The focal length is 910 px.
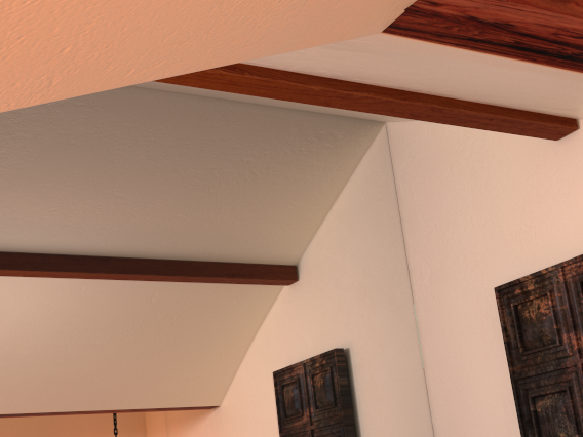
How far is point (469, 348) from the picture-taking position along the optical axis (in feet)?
11.0

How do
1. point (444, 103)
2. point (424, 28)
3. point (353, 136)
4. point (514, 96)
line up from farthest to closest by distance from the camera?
point (353, 136), point (444, 103), point (514, 96), point (424, 28)

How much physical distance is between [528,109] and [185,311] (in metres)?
1.34

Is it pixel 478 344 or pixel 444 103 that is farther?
pixel 478 344

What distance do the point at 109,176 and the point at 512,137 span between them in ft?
4.72

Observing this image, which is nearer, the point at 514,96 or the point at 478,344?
the point at 514,96

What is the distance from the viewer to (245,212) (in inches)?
137

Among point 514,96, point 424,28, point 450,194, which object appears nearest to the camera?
point 424,28

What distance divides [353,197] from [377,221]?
5.4 inches

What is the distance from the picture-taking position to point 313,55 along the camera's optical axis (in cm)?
205

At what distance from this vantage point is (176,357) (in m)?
3.12

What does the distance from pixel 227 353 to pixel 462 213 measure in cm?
104

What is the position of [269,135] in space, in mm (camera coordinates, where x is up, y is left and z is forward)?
(327, 87, 3662)

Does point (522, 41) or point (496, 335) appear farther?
point (496, 335)

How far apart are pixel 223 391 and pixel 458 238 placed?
107cm

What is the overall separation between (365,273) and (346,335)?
0.29 metres

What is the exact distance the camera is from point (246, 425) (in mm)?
3152

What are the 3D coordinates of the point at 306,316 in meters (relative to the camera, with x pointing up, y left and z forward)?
(-0.37, -0.06, 3.42)

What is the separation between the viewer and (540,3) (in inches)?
48.6

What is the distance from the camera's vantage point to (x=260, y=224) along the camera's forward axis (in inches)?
137

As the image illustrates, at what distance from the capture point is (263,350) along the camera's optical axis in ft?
10.8

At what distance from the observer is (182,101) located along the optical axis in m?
3.54

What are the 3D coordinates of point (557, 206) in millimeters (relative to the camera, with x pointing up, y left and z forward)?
(39, -886, 3009)
